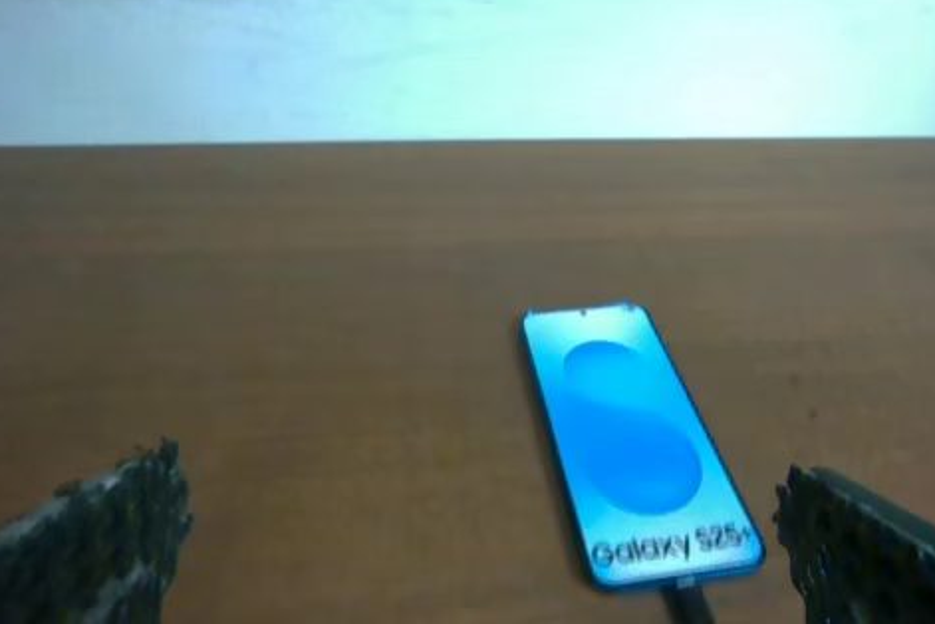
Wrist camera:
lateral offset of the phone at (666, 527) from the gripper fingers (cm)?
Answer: It comes to 7.1 cm right.
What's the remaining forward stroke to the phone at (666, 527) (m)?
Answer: About 0.122 m.
